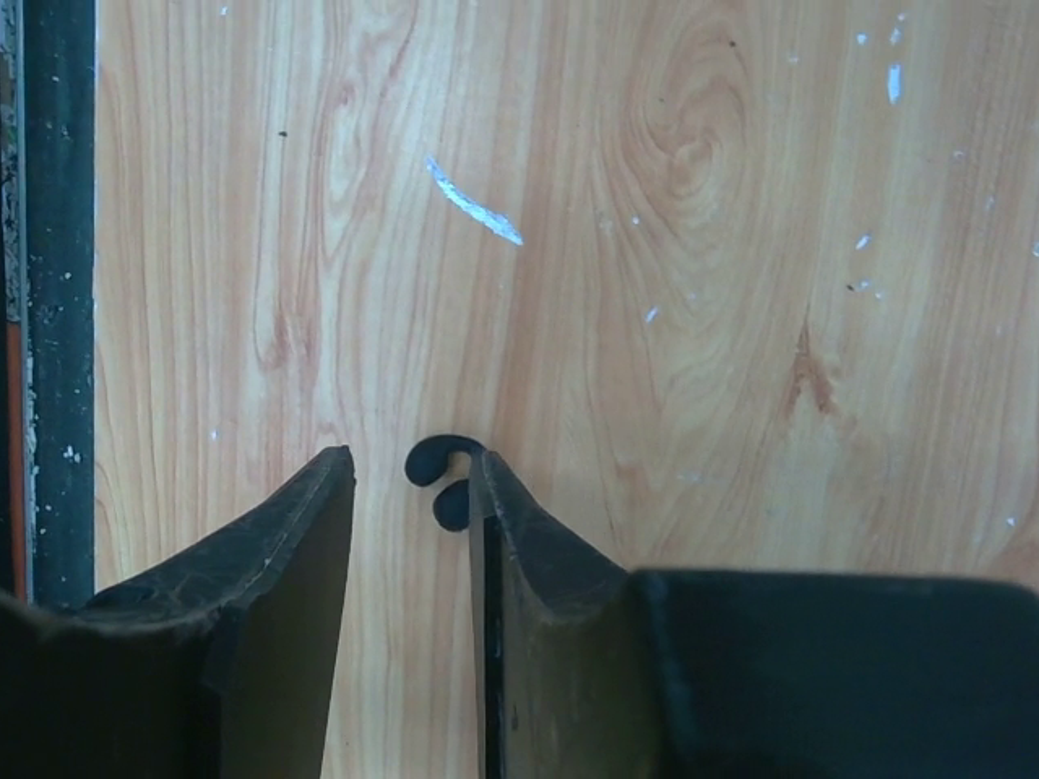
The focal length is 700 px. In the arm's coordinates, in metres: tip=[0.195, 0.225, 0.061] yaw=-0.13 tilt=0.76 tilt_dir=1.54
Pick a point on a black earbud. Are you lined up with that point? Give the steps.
Black earbud: pixel (450, 513)
Spot straight below the gripper: (427, 427)
Gap right in the image ~ 0.006 m
Gap up in the image ~ -0.024 m
Image right, in the arm's axes = (cos(yaw), sin(yaw)) = (cos(-0.13), sin(-0.13)) = (0.992, -0.130)
Image up, in the arm's axes = (-sin(yaw), cos(yaw)) = (0.130, 0.992)
Move = gap right * image right + gap up * image up = 0.006 * (0.992, -0.130) + (-0.024) * (0.130, 0.992) = (0.003, -0.025) m
Target = tip + move = (0.195, 0.225) + (0.003, -0.025) = (0.198, 0.200) m
Distance to move = sqrt(0.003**2 + (-0.025)**2) = 0.025 m
Lined up (within 0.02 m)? 0.025 >= 0.02, so no
